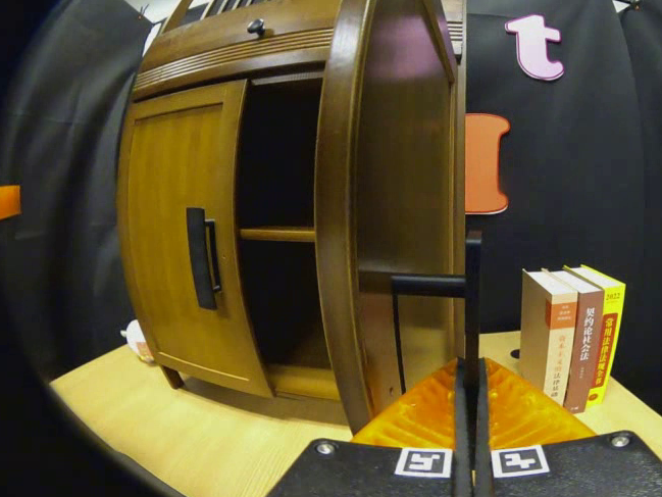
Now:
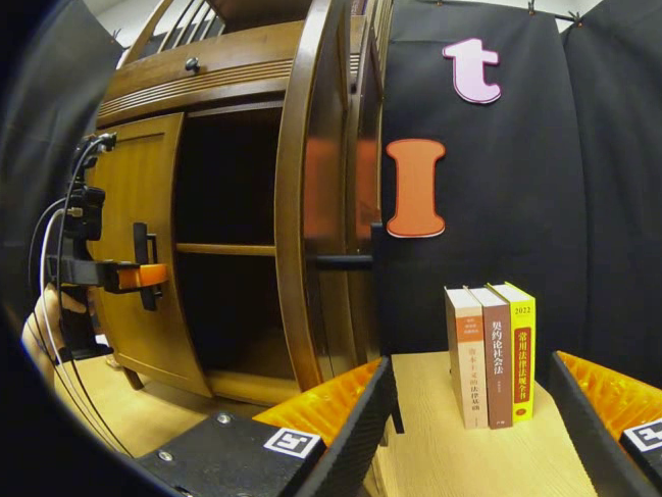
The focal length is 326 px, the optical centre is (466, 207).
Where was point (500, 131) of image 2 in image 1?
[562, 109]
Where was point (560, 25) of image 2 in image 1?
[617, 6]
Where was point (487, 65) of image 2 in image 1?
[549, 43]
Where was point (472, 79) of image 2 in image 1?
[536, 55]
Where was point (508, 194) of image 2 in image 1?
[571, 175]
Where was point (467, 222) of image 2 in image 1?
[530, 201]
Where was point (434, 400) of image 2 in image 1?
hidden
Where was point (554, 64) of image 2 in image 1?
[614, 46]
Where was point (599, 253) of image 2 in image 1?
[654, 238]
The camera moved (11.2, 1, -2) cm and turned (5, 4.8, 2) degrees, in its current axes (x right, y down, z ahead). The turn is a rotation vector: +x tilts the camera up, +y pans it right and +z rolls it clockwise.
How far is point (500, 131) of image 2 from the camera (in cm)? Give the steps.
In image 1: (562, 109)
Lens distortion: too large to triangulate
Depth ≈ 106.3 cm
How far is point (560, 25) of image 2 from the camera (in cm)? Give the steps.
In image 1: (617, 6)
Lens distortion: too large to triangulate
Depth ≈ 124.9 cm
